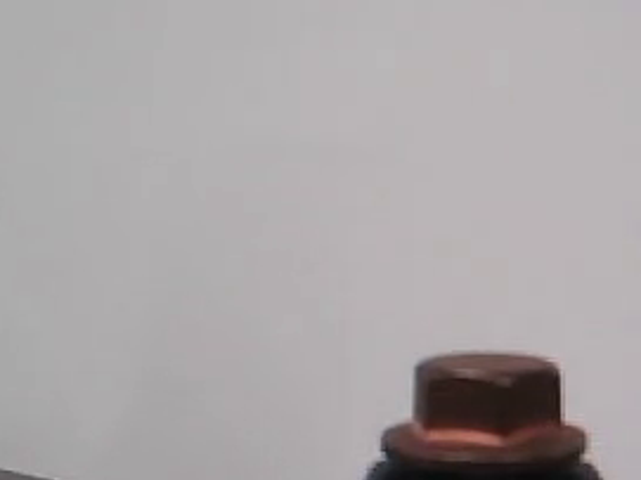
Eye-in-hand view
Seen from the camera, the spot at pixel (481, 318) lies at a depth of 835 millimetres.
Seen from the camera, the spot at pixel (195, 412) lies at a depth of 1004 millimetres.
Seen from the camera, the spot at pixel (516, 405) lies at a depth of 107 millimetres.
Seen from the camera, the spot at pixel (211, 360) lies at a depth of 993 millimetres.
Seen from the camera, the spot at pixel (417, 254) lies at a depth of 869 millimetres.
